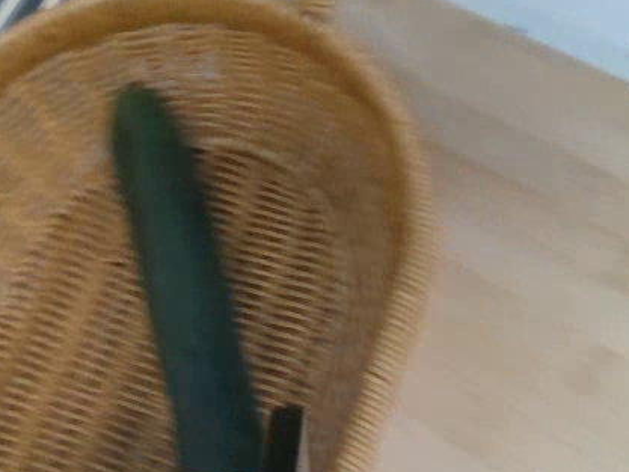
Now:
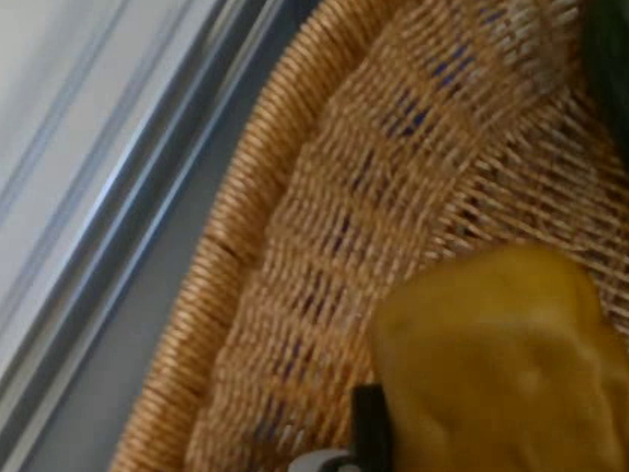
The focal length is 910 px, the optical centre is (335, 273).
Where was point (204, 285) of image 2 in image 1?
out of view
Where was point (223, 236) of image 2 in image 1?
out of view
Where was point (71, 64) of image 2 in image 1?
out of view
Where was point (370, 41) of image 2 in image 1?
out of view
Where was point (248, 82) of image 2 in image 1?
out of view
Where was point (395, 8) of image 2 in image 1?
out of view
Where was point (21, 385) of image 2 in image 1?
out of view
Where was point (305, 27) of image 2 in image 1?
out of view
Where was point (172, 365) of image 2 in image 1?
out of view
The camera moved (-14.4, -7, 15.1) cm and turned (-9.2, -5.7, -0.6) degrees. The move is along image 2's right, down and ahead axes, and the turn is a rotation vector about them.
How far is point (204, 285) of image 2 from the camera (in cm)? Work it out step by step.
Same point in image 1: out of view, so can't triangulate
Depth: about 27.9 cm
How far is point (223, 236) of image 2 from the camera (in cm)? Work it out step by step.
Same point in image 1: out of view, so can't triangulate
Depth: about 28.1 cm
